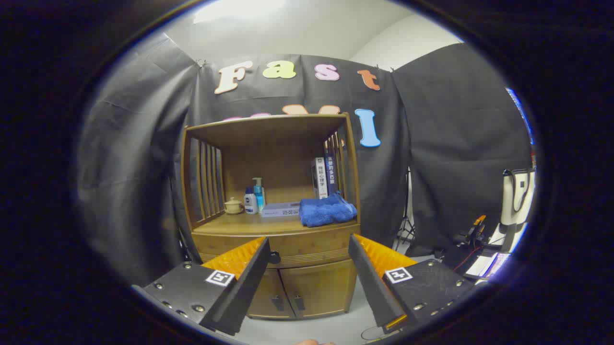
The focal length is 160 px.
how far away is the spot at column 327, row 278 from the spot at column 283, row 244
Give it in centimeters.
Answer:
23.7
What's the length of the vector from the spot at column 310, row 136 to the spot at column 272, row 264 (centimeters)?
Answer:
64.2
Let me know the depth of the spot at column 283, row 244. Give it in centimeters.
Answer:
43.0
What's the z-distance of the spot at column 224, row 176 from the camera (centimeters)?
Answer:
77.2
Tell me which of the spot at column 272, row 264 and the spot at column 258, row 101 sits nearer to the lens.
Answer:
spot at column 272, row 264
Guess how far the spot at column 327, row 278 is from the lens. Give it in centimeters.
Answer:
45.4
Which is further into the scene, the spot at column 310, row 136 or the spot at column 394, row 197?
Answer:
spot at column 394, row 197
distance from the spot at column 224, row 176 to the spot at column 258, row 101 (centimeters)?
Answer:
63.5
